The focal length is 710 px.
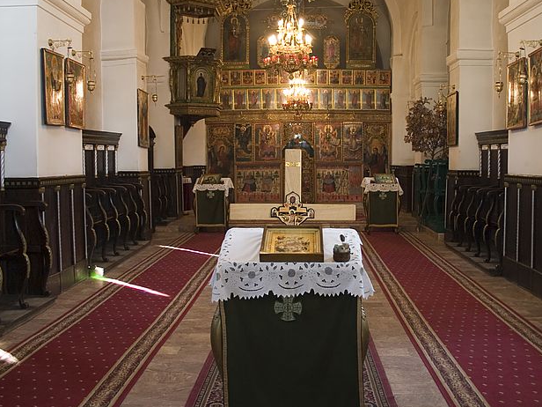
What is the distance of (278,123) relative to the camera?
79.1 ft

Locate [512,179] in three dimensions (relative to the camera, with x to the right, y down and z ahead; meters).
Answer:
(3.11, -0.31, 9.04)

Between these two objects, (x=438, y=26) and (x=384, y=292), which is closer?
(x=384, y=292)

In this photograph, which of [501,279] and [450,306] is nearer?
[450,306]

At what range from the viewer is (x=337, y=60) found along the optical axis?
2412cm

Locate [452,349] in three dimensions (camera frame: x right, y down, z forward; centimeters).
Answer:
(154, 123, 593)

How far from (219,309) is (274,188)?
2030 centimetres

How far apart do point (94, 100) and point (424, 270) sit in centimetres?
759

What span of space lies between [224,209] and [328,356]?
441 inches

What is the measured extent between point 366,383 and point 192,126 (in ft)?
56.2

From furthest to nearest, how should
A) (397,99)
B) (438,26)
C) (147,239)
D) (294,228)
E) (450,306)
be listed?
(397,99) → (438,26) → (147,239) → (450,306) → (294,228)

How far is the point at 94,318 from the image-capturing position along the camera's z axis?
23.6ft

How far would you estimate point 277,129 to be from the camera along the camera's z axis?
24.1 metres

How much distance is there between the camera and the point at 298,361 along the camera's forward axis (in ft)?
13.1

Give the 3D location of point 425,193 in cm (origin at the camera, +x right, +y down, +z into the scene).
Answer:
(363, -24, 1653)

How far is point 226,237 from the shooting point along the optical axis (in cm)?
458

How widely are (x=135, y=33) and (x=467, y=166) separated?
23.1ft

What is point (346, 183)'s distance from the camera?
24085mm

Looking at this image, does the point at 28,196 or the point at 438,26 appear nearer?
the point at 28,196

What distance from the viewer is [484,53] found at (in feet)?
44.5

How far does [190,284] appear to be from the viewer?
357 inches

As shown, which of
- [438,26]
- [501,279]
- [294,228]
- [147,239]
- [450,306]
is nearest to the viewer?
[294,228]

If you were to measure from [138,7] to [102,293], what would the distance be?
767cm
